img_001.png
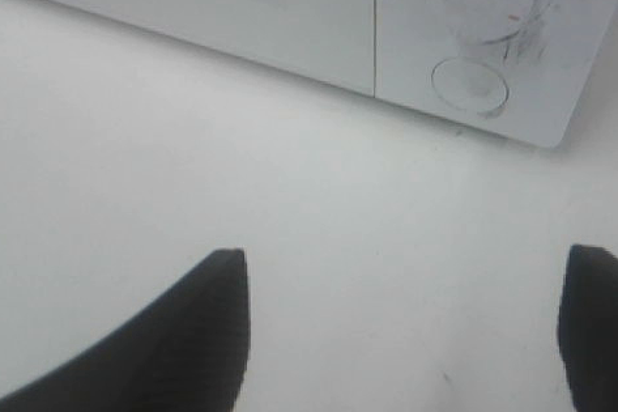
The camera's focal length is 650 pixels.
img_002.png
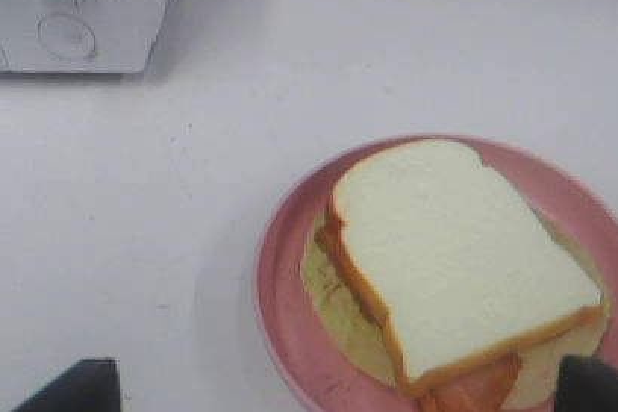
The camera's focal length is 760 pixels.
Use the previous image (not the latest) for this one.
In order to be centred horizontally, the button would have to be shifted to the left.
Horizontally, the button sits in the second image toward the left.
